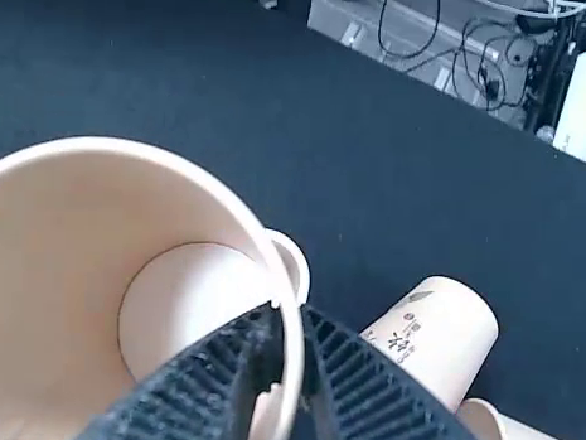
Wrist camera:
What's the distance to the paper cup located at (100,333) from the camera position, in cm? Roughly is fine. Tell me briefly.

Somewhere near 19 centimeters.

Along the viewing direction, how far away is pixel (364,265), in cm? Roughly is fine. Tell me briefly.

Roughly 36 centimeters.

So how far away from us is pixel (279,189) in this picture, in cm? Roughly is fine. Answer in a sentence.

I'd estimate 37 centimeters.

